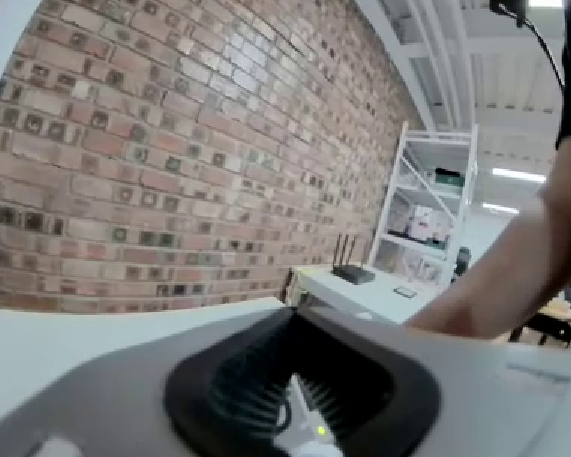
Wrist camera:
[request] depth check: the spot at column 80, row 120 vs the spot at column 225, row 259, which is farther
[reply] That would be the spot at column 225, row 259.
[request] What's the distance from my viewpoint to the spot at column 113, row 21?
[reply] I'd say 0.357 meters.
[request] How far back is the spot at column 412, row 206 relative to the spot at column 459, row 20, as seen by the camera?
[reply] I'd say 1.273 meters.
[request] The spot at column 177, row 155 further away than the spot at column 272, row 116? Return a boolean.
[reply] false
